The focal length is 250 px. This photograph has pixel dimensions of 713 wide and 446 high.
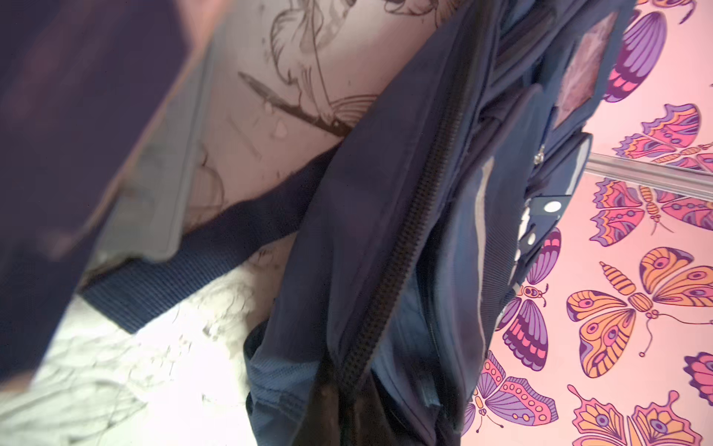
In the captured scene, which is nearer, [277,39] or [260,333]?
[277,39]

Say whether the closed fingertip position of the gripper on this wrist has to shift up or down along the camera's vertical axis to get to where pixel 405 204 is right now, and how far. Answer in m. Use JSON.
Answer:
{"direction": "up", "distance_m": 0.055}

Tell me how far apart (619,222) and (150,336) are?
2.848 feet

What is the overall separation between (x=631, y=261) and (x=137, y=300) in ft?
2.788

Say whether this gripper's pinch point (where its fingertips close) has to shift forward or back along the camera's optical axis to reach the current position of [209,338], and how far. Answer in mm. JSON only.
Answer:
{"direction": "forward", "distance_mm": 24}

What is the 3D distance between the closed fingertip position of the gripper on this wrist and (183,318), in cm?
6.9

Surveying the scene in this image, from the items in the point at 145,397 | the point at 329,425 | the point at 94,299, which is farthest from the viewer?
the point at 145,397

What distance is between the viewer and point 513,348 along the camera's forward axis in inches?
24.39

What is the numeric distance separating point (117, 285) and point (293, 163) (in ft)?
0.245

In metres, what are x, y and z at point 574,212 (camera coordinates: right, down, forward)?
(0.588, -0.012, 0.632)

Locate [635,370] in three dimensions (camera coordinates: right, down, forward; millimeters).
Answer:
(589, 287, 503)

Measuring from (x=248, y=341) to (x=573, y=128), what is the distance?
329 mm

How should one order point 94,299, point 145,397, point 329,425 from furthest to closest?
point 145,397 > point 94,299 > point 329,425

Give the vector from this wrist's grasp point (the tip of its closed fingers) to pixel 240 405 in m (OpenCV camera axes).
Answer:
(-0.061, 0.054, 0.055)

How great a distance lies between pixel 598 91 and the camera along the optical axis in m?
0.220

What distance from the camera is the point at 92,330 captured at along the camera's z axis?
0.085m

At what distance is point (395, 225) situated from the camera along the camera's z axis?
8.5cm

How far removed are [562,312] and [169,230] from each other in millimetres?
795

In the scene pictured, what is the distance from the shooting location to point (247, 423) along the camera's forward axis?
16.0 cm

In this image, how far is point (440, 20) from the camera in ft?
0.457

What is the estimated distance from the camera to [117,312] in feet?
0.284

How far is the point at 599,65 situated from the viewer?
200 millimetres

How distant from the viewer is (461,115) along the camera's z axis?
88 mm

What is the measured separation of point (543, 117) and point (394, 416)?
19.7 centimetres

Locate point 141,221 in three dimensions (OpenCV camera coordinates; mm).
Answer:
(-57, 1, 71)

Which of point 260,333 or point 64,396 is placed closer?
point 64,396
